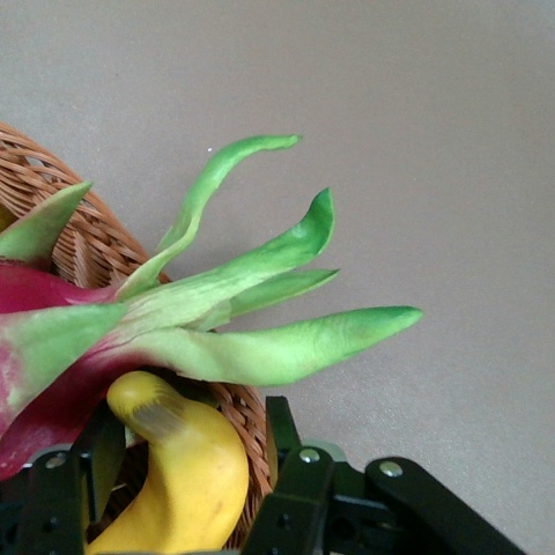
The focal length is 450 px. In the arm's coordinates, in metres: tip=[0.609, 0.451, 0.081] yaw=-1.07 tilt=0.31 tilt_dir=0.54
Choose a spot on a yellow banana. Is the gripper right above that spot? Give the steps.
Yellow banana: at (190, 502)
Going straight down, the gripper lands at: (195, 442)
Gap right in the image: about -0.001 m
Gap up in the image: about -0.016 m
Image right, in the arm's axes = (cos(yaw), sin(yaw)) = (cos(-1.07), sin(-1.07)) = (0.480, -0.877)
Image up, in the arm's axes = (-sin(yaw), cos(yaw)) = (0.877, 0.480)
Move = gap right * image right + gap up * image up = -0.001 * (0.480, -0.877) + (-0.016) * (0.877, 0.480) = (-0.015, -0.007) m
Goal = tip + move = (0.609, 0.451) + (-0.015, -0.007) = (0.594, 0.444) m
Distance to move = sqrt((-0.015)^2 + (-0.007)^2) = 0.017 m
Lined up (within 0.02 m)? 0.017 < 0.02, so yes
